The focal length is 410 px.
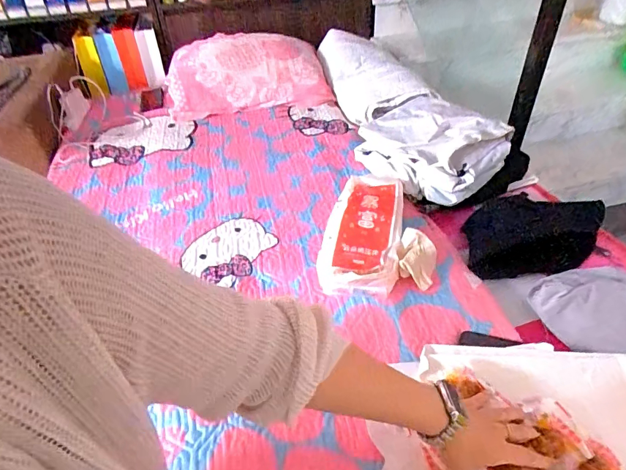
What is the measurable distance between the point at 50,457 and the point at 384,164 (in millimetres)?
865

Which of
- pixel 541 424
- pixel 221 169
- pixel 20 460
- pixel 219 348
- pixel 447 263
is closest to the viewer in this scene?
pixel 20 460

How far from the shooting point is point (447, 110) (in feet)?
3.189

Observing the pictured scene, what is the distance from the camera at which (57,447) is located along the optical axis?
0.605ft

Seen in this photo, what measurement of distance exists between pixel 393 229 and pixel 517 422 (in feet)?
1.213

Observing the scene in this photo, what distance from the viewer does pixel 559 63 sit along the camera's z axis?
1.560 m

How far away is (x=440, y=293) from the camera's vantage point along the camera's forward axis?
0.704 m

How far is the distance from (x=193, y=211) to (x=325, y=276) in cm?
36.2

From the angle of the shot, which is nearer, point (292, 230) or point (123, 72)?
point (292, 230)

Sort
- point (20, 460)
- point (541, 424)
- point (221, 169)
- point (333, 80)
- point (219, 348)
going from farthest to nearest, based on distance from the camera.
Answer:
point (333, 80) > point (221, 169) > point (541, 424) > point (219, 348) > point (20, 460)

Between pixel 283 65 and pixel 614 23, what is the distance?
125.8cm

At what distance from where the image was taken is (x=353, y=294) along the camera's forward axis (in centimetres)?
70.0

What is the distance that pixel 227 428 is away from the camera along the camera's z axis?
1.832 ft

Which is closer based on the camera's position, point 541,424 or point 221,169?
point 541,424

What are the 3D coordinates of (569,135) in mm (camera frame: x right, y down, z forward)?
(946, -369, 1520)

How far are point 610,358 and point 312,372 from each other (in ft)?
1.595

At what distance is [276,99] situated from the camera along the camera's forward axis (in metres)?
1.226

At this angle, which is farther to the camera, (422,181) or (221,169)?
(221,169)

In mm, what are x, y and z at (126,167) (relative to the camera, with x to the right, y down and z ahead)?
(-482, -175, 1063)

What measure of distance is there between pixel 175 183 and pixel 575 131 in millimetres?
1439

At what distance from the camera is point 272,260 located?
783 mm

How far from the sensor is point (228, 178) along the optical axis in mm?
1013

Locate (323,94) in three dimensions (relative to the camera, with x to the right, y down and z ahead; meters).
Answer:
(0.032, -0.420, 1.228)
